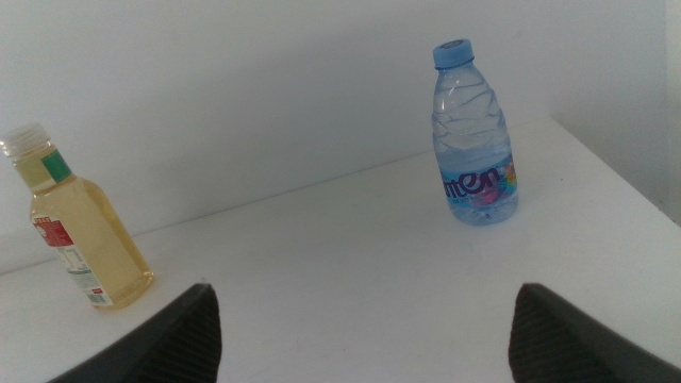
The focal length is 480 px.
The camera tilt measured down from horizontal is 24°.
